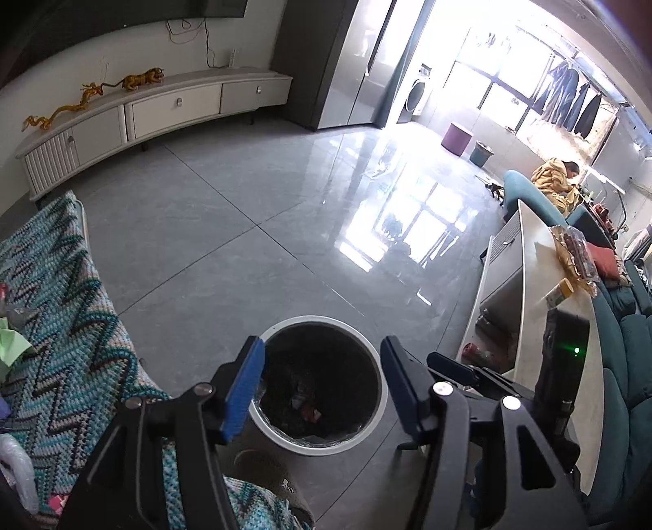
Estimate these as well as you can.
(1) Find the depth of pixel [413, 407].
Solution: The camera is separated from pixel [413, 407] by 71 millimetres.
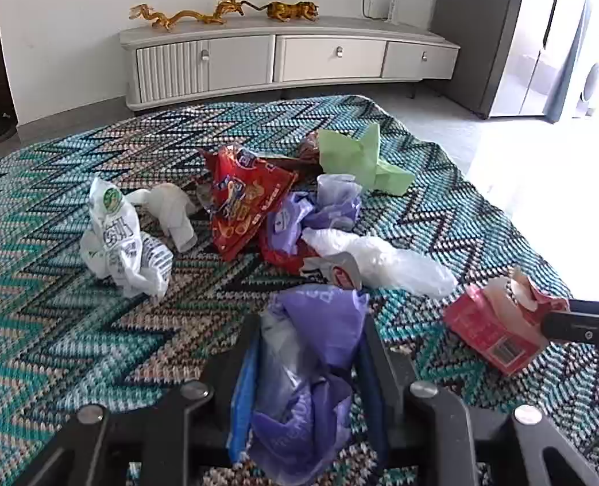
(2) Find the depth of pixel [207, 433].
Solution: The camera is separated from pixel [207, 433] by 64 millimetres.
